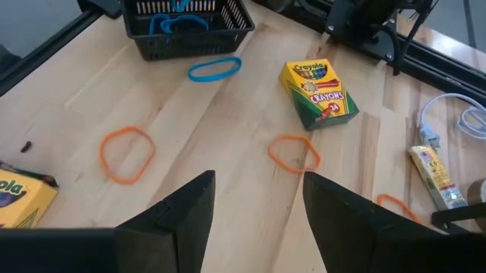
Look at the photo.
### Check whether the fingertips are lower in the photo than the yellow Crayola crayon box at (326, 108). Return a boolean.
true

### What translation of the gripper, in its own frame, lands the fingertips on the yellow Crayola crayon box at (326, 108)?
right: 0.099 m, down: 0.021 m and forward: 0.213 m

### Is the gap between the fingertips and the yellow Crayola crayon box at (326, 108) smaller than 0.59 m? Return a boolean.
true

